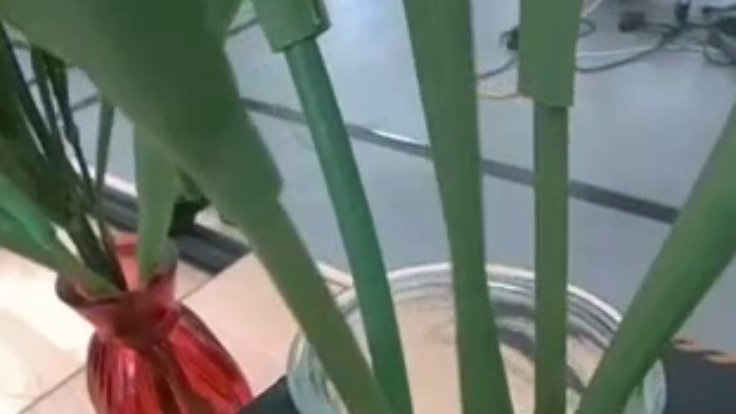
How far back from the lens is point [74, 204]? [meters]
0.21
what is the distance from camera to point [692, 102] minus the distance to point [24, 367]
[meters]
1.98
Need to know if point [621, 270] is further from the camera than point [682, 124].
No.
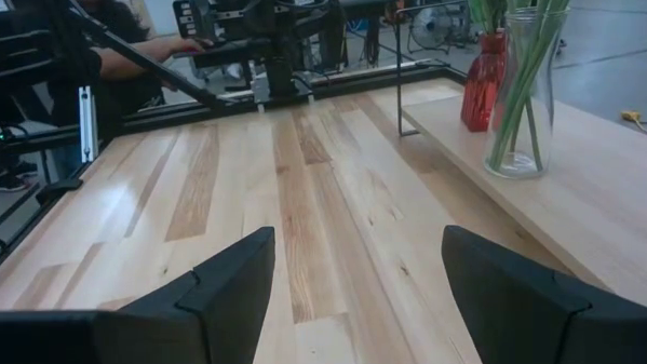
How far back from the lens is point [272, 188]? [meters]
0.46
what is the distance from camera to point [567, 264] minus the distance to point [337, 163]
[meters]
-0.25
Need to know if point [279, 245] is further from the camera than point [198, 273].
Yes.
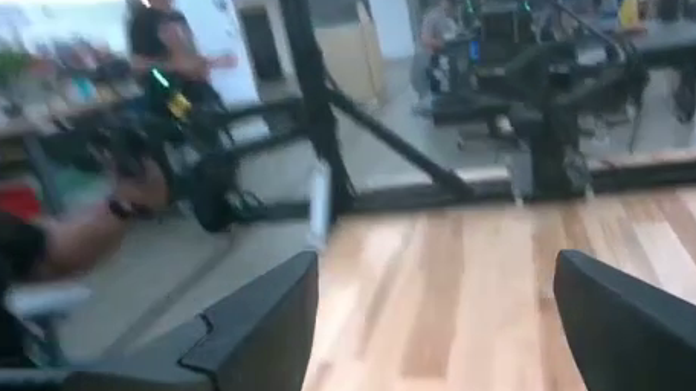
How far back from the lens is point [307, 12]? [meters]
0.77
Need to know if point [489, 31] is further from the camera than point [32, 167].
No.
